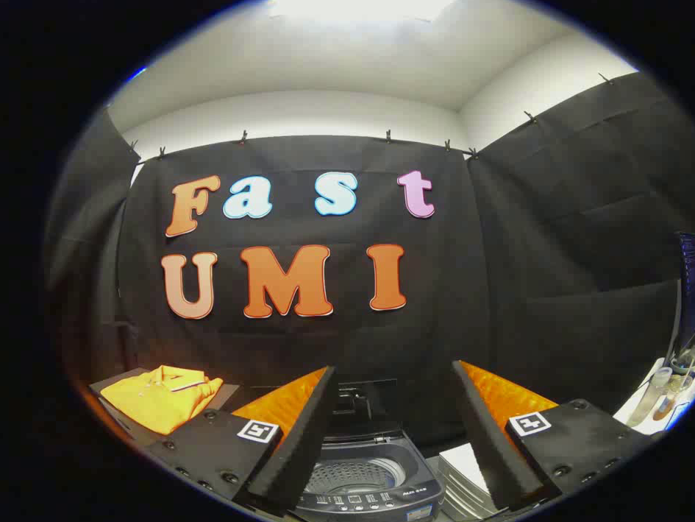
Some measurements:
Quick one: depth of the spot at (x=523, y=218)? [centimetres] 88.0 cm
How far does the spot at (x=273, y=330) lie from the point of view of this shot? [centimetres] 90.8 cm
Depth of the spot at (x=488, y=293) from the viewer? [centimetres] 105.7 cm
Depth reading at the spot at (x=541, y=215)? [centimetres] 77.3 cm
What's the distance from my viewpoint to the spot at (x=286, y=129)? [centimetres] 117.6 cm
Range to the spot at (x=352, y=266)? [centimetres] 99.7 cm
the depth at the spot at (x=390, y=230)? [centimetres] 106.4 cm
